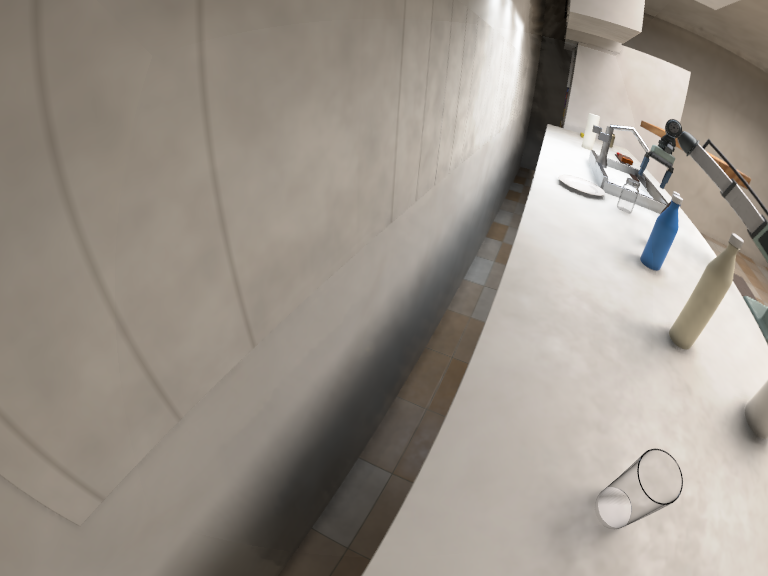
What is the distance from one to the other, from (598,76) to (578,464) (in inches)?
140.26

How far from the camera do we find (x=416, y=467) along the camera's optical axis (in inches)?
48.48

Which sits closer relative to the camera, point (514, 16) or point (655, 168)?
point (514, 16)

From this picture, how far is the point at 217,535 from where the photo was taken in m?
0.48

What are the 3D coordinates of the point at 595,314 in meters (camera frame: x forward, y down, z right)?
(0.602, 0.054, 0.428)

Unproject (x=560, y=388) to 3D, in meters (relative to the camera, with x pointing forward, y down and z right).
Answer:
(0.460, 0.153, 0.269)

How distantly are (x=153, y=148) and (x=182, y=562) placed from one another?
2.121 feet

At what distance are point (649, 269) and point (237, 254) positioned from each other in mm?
998

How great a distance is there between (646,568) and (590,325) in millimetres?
448

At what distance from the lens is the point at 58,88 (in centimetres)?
13.2

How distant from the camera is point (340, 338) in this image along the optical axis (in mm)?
741

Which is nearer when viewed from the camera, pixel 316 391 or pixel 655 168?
pixel 316 391

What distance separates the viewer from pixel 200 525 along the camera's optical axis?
0.43 m

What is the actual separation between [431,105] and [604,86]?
301.7 cm

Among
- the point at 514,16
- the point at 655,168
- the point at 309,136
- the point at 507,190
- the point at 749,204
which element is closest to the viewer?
the point at 309,136

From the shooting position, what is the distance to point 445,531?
11.89 inches

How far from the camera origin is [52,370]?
7.41 inches

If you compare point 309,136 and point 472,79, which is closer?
point 309,136

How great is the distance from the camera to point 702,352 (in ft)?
1.67

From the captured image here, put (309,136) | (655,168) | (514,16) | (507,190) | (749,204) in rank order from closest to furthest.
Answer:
1. (309,136)
2. (749,204)
3. (514,16)
4. (655,168)
5. (507,190)

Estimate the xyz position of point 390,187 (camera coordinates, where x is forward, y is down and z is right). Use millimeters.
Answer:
(713, -215, 14)

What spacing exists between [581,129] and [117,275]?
147.19 inches

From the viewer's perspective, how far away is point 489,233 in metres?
2.82
